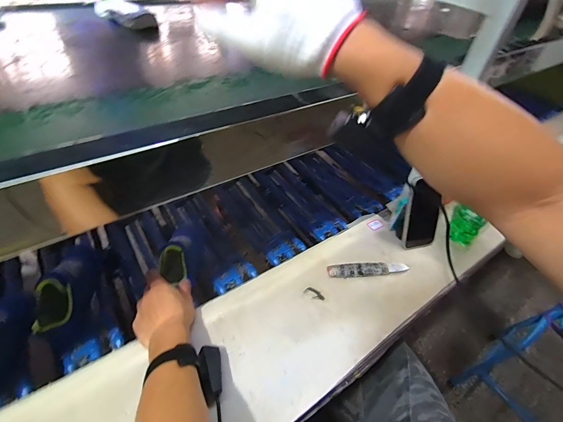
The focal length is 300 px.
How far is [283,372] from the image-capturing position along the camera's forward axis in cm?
47.7

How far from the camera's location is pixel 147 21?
0.656 metres

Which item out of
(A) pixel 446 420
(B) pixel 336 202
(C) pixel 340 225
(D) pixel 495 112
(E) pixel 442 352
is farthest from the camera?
(E) pixel 442 352

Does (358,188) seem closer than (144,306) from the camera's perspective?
No

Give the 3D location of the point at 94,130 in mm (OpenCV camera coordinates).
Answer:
(-233, -100, 377)

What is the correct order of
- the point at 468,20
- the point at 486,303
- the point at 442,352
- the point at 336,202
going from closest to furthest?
the point at 468,20 < the point at 336,202 < the point at 442,352 < the point at 486,303

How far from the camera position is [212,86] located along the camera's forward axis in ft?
1.574

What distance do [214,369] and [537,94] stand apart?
169.5 centimetres

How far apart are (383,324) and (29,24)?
88.1 cm

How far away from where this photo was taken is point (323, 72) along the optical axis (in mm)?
267

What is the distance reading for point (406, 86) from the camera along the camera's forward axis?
26.2 centimetres

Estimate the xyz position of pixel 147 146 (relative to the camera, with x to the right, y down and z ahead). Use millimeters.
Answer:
(-151, -73, 342)

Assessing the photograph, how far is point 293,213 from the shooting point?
896mm

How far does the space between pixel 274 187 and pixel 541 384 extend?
1.277m

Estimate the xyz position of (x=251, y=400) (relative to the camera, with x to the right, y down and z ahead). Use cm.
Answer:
(-4.3, 27.7, 44.2)

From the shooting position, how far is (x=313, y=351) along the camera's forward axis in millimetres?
499

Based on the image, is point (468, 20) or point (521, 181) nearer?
point (521, 181)

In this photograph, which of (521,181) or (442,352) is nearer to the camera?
(521,181)

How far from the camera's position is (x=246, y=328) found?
0.518m

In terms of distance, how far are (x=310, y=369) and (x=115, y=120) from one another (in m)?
0.466

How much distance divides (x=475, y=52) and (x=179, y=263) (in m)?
0.622

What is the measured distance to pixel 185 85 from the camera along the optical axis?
0.479 metres

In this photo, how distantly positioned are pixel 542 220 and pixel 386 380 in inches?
20.66
